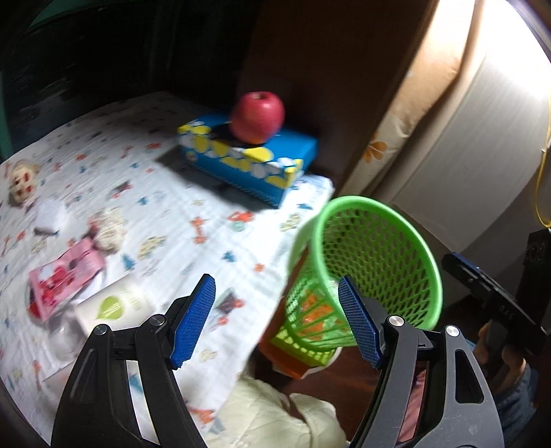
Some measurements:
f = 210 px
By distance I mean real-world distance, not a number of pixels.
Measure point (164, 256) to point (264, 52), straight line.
414 millimeters.

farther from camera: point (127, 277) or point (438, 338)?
Point (127, 277).

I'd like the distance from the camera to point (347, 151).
392 millimeters.

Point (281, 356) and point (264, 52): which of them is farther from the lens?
Point (281, 356).

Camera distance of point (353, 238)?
428 millimeters.

